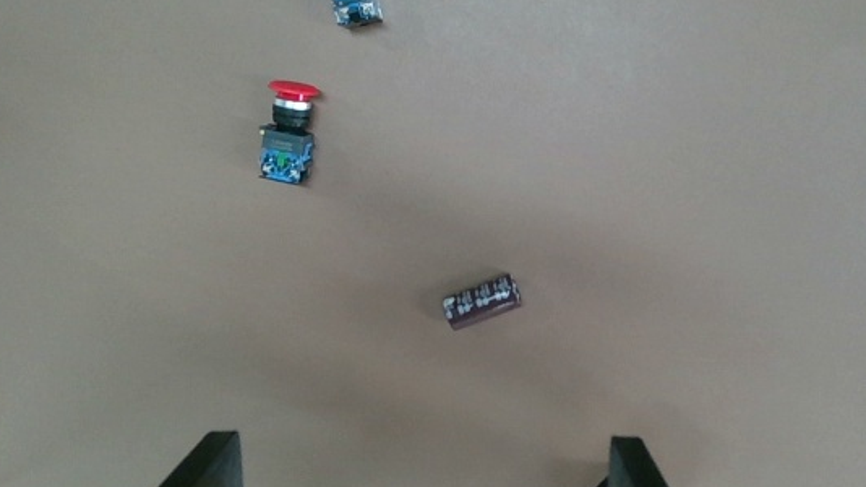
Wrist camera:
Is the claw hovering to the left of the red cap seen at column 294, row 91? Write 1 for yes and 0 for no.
0
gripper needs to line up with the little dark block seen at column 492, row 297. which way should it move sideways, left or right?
right
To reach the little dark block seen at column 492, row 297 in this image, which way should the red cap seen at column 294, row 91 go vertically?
down
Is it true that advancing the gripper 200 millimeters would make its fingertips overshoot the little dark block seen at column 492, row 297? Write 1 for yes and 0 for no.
0
